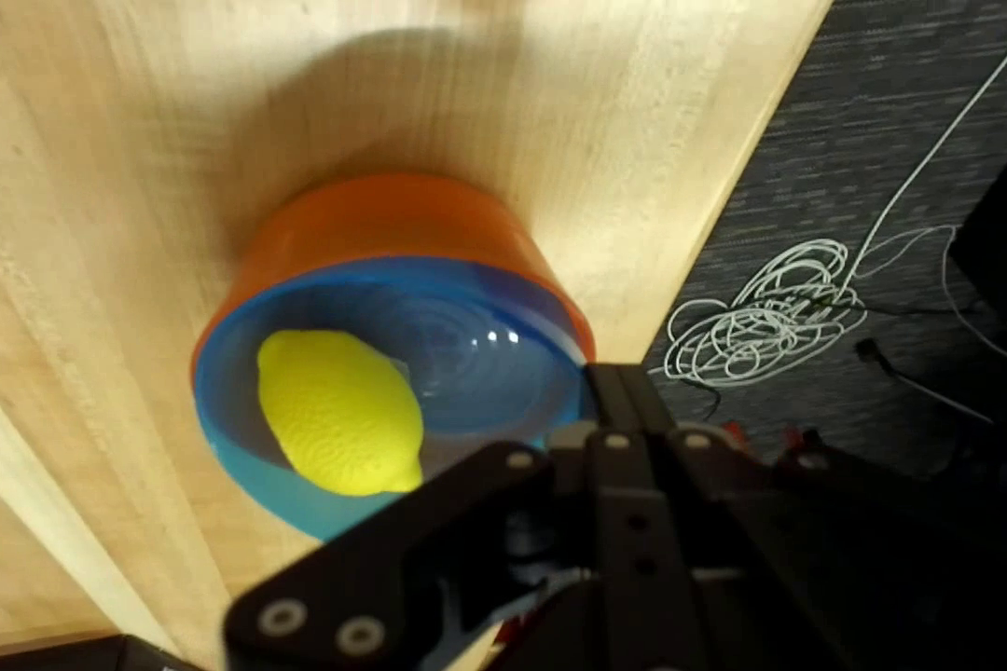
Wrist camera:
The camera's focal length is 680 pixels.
required jaw opening for the lemon at (341, 411): 0.043 meters
the lemon at (341, 411) depth estimate: 0.183 meters
sensor-to-desk at (36, 185) distance: 0.193 meters
direct distance the desk at (36, 185)–the lemon at (341, 411): 0.109 meters
